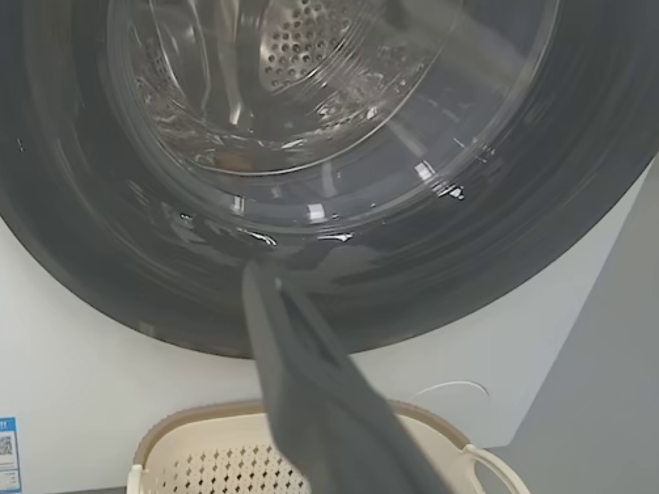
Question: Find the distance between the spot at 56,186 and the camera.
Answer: 14.7 in

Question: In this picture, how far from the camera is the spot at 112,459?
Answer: 23.2 in

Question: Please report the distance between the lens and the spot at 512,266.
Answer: 21.0 in

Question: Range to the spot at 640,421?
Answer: 34.8 in

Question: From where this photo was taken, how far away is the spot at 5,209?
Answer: 14.3 in

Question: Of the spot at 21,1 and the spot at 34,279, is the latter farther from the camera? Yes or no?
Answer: yes

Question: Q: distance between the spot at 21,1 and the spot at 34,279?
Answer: 8.3 in

